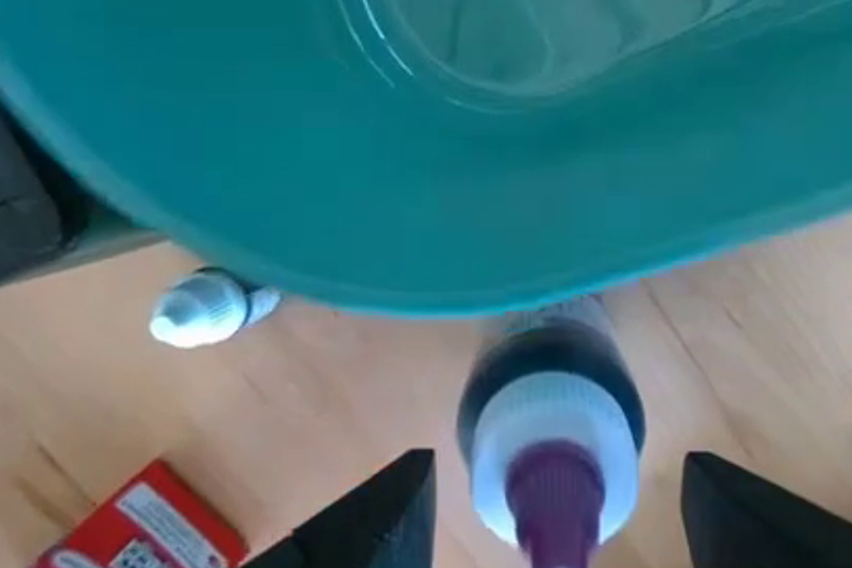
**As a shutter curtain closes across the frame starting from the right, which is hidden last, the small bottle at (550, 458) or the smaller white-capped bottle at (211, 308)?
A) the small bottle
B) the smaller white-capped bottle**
B

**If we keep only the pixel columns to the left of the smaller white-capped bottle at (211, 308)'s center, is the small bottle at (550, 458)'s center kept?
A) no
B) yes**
A

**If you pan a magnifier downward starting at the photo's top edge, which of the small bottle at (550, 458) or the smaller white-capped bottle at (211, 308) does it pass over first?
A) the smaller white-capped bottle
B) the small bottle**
A

